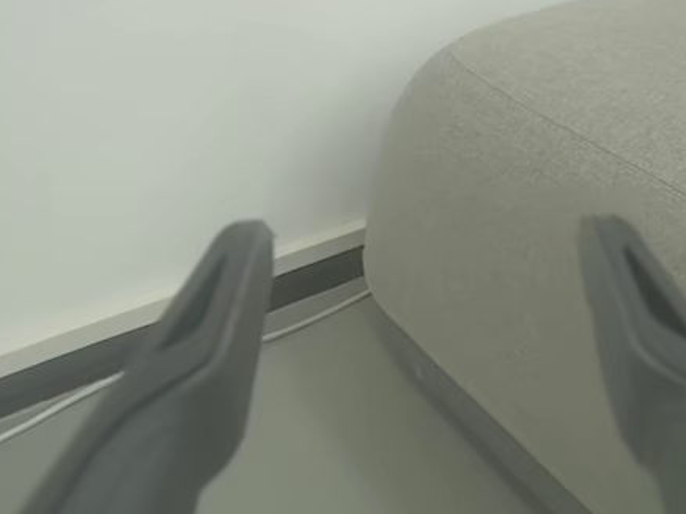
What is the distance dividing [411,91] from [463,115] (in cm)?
7.2

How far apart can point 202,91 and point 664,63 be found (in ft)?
1.211

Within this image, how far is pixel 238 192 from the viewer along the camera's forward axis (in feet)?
2.418

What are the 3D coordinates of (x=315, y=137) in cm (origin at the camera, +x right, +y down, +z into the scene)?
(-2.3, -11.7, 74.9)

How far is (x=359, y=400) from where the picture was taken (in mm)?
742

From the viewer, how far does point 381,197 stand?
2.030ft

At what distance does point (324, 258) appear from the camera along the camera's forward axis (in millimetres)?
838

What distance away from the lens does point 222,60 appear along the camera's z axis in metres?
0.640

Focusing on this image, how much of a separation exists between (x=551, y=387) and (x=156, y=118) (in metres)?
0.376

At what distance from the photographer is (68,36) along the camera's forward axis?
561 millimetres

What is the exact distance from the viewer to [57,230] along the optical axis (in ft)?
2.156

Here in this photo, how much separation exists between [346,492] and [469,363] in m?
0.171

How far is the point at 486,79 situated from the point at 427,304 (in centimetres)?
18.1

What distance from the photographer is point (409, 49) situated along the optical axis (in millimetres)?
743

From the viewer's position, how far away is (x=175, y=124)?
657mm

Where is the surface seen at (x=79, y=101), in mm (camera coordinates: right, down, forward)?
(-194, -118, 597)

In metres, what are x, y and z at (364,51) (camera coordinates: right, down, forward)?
(0.022, -0.194, 0.714)

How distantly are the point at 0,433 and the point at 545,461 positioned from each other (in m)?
0.454
